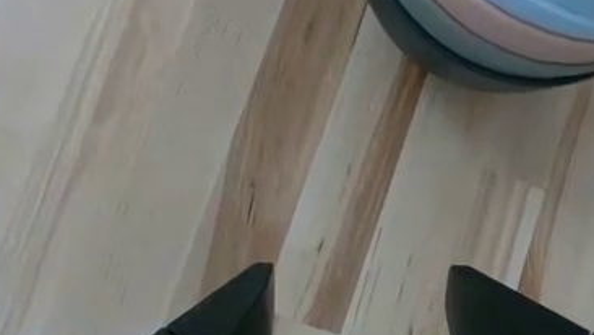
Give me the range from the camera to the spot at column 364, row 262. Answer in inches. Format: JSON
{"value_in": 11.0}

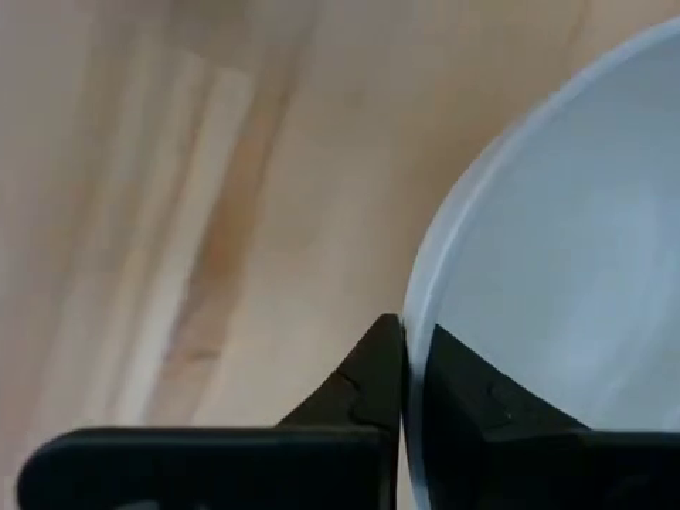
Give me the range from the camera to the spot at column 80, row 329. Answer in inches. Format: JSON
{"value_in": 5.3}

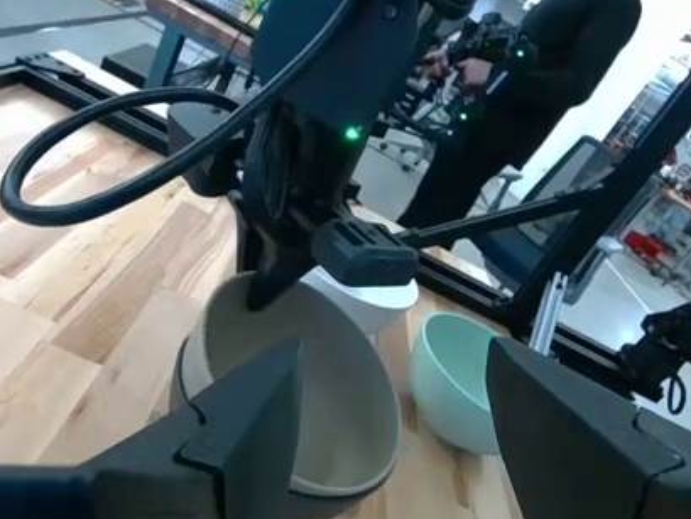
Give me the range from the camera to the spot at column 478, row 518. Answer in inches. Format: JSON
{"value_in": 17.2}

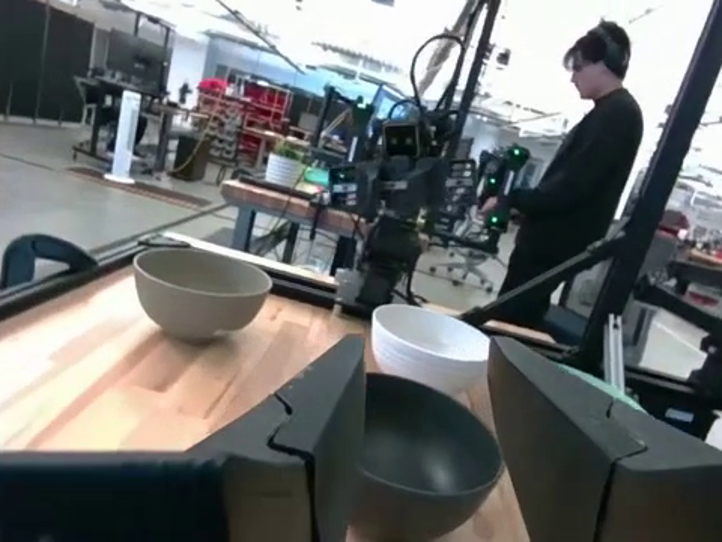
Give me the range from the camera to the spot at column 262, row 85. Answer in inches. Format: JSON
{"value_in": 192.1}

